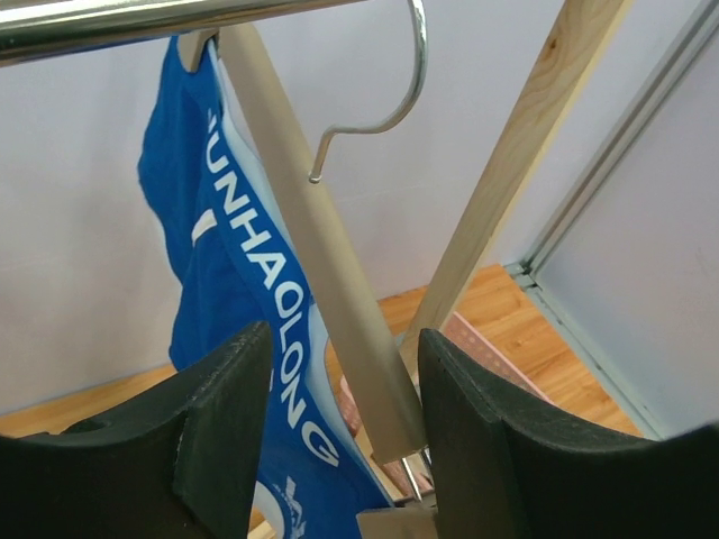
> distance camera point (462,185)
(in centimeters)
Around 64.2 cm.
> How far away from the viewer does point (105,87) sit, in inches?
Around 13.1 in.
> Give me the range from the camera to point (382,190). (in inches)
Around 22.4 in.
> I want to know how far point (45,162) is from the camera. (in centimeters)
Around 35.0 cm.
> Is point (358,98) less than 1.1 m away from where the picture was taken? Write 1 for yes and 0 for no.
1
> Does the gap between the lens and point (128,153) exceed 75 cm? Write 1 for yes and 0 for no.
0
